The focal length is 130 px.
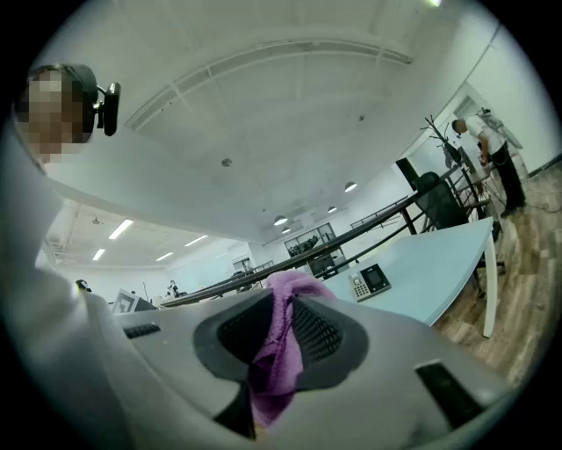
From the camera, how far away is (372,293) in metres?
0.44

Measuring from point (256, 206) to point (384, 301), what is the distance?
15.708 feet

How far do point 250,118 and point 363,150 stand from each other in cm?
396.9

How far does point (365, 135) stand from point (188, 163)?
5022 mm

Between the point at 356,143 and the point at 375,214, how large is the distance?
3350 millimetres

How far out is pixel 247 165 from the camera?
317.1 centimetres

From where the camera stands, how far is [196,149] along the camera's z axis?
7.328ft

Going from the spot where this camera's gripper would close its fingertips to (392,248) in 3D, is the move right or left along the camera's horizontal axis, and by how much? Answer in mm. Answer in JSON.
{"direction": "right", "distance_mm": 896}

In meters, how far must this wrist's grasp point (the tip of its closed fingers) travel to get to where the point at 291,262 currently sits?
1.07

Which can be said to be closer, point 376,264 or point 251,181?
point 376,264

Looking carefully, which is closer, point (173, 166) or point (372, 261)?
point (372, 261)

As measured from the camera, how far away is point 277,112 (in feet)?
7.53

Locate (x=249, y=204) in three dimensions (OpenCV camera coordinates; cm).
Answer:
(-110.2, -62.0, 458.3)

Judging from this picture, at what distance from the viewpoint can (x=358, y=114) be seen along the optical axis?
8.879ft

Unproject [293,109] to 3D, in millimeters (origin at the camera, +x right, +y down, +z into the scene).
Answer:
(272, -2412, 2335)

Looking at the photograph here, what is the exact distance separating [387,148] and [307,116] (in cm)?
333.2

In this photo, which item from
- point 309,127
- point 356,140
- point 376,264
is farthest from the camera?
point 356,140

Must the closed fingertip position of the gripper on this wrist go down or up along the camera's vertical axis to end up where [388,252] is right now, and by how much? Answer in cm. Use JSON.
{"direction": "down", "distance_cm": 18.0}

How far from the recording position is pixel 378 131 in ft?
10.23

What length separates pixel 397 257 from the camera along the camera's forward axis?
66.0cm

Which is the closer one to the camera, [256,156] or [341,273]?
[341,273]

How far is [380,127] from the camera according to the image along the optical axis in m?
3.00

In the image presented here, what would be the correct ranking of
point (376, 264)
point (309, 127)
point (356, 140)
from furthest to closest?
point (356, 140) > point (309, 127) > point (376, 264)

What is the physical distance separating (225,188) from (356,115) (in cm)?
417.9

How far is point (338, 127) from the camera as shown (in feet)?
9.97

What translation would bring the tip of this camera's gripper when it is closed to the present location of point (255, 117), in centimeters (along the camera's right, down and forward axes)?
(-49.5, -214.8, 212.3)

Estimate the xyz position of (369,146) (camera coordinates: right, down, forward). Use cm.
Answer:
(305.1, -261.5, 372.5)
